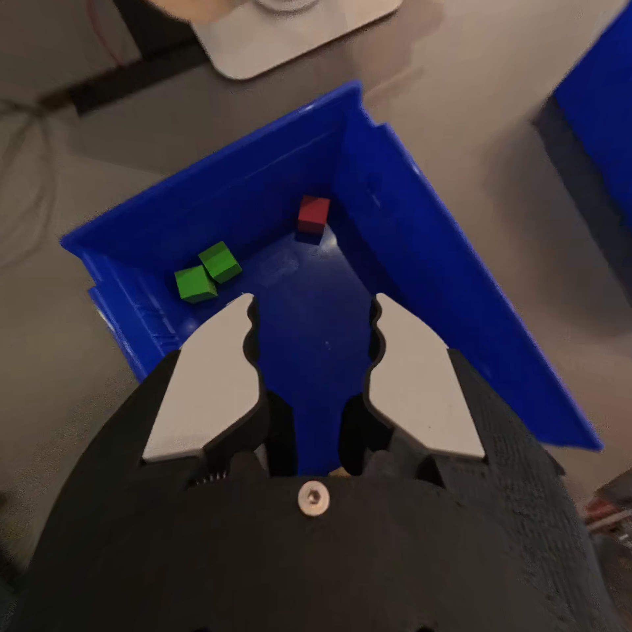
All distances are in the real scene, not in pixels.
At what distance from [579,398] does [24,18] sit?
687 millimetres

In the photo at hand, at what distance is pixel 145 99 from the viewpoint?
0.273m

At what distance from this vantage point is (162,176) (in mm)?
267

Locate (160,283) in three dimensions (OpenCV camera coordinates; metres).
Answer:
(-0.135, -0.028, 0.231)

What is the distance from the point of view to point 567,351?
27.1 centimetres

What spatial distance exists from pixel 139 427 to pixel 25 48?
44.2 cm

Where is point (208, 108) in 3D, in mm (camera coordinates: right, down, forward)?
(-112, -216, 276)

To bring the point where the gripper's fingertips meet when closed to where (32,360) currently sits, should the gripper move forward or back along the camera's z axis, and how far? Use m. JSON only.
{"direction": "forward", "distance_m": 0.101}

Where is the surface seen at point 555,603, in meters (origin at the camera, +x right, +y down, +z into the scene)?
(0.034, 0.041, 0.038)

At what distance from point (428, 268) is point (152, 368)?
204 mm

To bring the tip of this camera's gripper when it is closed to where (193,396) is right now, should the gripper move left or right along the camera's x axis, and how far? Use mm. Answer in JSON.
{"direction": "left", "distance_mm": 33}

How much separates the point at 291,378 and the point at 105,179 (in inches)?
10.62

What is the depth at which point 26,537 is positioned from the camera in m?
0.257

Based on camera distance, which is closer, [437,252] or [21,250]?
[437,252]

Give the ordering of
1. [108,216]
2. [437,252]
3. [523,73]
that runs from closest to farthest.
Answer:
[108,216]
[437,252]
[523,73]

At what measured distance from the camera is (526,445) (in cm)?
6.2

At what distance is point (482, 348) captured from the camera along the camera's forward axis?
201mm

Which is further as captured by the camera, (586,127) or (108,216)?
(586,127)

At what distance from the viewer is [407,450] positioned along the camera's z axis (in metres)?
0.064

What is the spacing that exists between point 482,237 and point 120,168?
375mm

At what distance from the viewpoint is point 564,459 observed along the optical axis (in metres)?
0.262

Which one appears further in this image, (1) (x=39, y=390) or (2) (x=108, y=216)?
(1) (x=39, y=390)

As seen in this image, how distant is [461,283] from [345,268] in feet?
0.361

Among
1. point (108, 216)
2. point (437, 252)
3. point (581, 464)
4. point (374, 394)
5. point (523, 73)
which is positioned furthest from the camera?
point (523, 73)

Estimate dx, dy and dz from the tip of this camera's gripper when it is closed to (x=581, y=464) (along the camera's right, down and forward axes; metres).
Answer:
(0.263, 0.156, 0.119)

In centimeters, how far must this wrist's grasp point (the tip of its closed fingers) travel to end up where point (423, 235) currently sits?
10.6

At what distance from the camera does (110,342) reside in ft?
0.821
